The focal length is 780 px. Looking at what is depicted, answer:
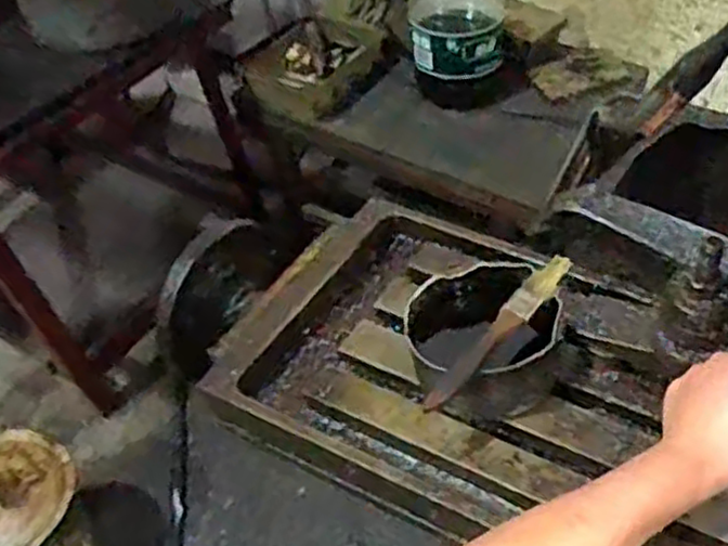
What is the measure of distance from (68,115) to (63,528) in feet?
2.256

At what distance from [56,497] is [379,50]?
1031mm

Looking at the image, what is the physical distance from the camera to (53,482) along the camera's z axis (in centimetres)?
132.2

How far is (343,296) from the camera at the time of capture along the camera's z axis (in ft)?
2.248

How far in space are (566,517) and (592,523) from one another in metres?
0.013

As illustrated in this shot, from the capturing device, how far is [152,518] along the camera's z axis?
4.670 ft

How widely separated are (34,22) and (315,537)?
0.975m

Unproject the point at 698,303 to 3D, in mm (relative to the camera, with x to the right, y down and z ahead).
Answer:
(214, 19, 467)

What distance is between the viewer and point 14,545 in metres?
1.247

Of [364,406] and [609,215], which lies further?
[609,215]

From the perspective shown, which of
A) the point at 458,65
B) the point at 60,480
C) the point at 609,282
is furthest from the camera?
the point at 458,65

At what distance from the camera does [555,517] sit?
374 millimetres

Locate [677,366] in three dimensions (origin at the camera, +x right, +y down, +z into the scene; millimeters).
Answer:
(206, 61, 480)

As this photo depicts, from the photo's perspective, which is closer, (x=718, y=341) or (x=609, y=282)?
(x=718, y=341)

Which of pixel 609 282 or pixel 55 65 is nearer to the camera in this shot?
pixel 609 282

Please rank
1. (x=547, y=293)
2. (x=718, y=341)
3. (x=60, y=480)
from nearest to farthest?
(x=718, y=341)
(x=547, y=293)
(x=60, y=480)

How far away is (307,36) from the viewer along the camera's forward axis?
164.7 cm

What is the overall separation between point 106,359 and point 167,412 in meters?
0.206

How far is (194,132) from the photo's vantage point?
8.554ft

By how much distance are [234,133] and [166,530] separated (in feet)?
2.967

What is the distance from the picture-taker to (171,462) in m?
1.554

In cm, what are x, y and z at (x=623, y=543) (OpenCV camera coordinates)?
(13.3, 13.9, 37.3)

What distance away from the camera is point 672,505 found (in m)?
0.385
